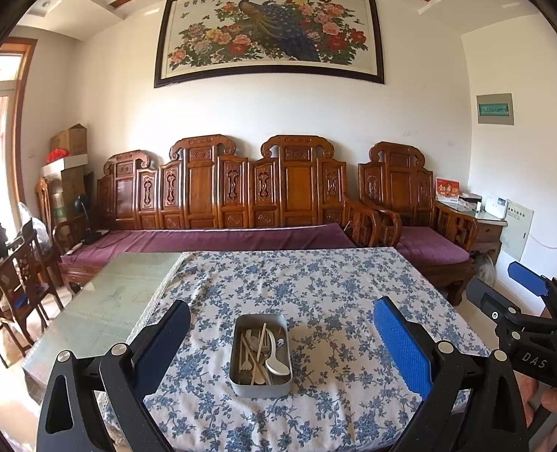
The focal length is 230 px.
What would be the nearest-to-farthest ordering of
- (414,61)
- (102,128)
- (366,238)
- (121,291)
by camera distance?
(121,291)
(366,238)
(414,61)
(102,128)

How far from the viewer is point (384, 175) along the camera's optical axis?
5.222 feet

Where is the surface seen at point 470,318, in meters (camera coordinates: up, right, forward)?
(-0.591, 1.264, 1.006)

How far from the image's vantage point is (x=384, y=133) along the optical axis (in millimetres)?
1563

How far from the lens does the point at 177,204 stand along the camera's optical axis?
5.254 feet

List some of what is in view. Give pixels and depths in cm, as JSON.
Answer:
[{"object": "white spoon", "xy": [276, 366], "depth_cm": 40.9}, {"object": "utensils", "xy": [263, 349], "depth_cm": 47.1}, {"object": "blue-floral tablecloth", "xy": [320, 288], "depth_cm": 72.4}, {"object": "table", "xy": [109, 311], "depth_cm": 56.0}]

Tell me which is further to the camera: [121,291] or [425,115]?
[425,115]

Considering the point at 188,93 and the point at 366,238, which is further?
the point at 188,93

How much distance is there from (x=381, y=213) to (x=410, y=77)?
4.405ft

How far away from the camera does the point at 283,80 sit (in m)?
1.446

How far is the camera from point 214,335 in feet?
1.724

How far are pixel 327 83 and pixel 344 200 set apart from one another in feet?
2.996

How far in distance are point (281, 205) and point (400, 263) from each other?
94.8 cm

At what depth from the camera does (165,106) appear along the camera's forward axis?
1.469 metres

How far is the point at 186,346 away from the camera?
0.478 m

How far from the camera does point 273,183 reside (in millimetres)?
1599

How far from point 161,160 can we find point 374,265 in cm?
167.0

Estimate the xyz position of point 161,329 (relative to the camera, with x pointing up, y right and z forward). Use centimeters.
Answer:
(-4.5, -5.2, 8.4)
